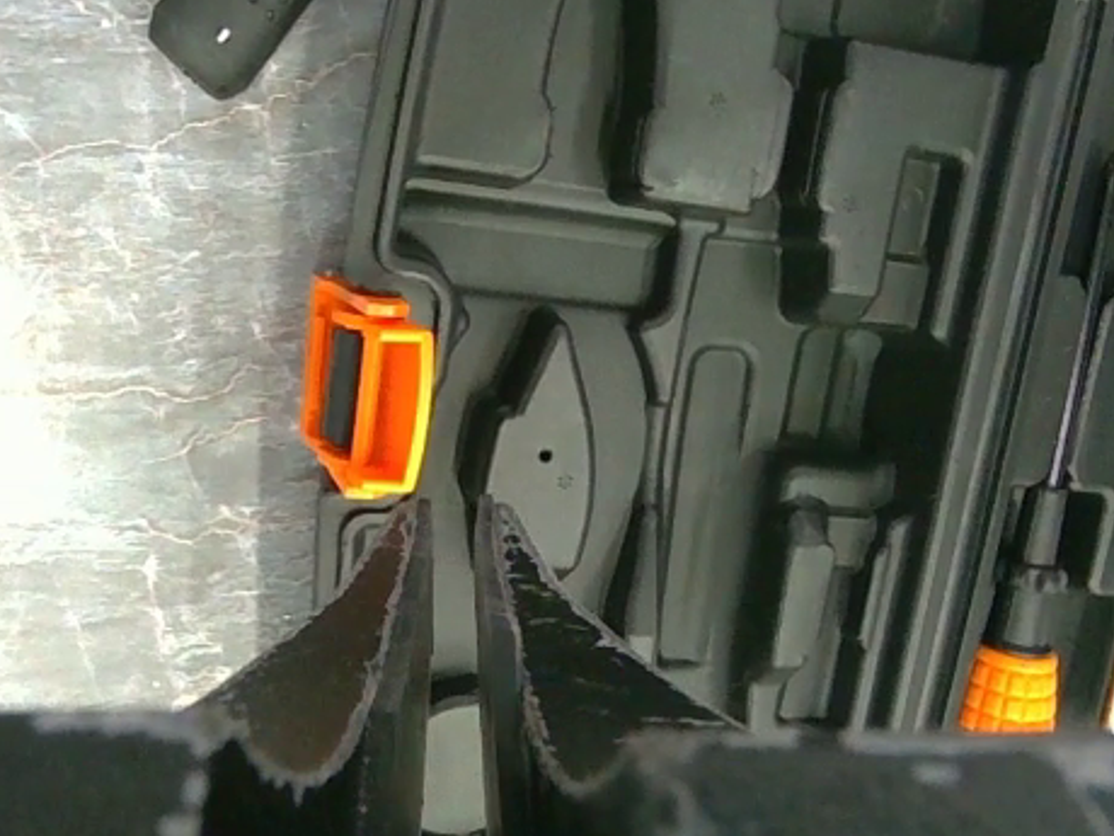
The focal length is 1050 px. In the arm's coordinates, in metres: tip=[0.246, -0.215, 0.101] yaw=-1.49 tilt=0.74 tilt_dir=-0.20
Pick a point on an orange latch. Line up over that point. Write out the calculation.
Orange latch: at (369, 347)
Where the gripper would land: (396, 463)
Gap right in the picture ≈ -0.003 m
Gap up in the picture ≈ 0.020 m
Picture right, in the arm's axes = (cos(yaw), sin(yaw)) = (cos(-1.49), sin(-1.49)) = (0.081, -0.997)
Picture up, in the arm's axes = (-sin(yaw), cos(yaw)) = (0.997, 0.081)
Move = gap right × picture right + gap up × picture up = -0.003 × (0.081, -0.997) + 0.020 × (0.997, 0.081) = (0.020, 0.005) m
New position = tip + move = (0.246, -0.215) + (0.020, 0.005) = (0.266, -0.210) m
Length of the move = √(0.020² + 0.005²) = 0.021 m
Lined up before the move (within 0.02 m)? 0.021 ≥ 0.02, so no
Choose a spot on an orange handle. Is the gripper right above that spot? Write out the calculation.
Orange handle: at (1011, 694)
Where the gripper would land: (396, 463)
Gap right in the picture ≈ 0.159 m
Gap up in the picture ≈ -0.074 m
Picture right, in the arm's axes = (cos(yaw), sin(yaw)) = (cos(-1.49), sin(-1.49)) = (0.081, -0.997)
Picture up, in the arm's axes = (-sin(yaw), cos(yaw)) = (0.997, 0.081)
Move = gap right × picture right + gap up × picture up = 0.159 × (0.081, -0.997) + (-0.074) × (0.997, 0.081) = (-0.061, -0.165) m
New position = tip + move = (0.246, -0.215) + (-0.061, -0.165) = (0.185, -0.380) m
Length of the move = √((-0.061)² + (-0.165)²) = 0.176 m
Lined up (within 0.02 m)? 0.176 ≥ 0.02, so no
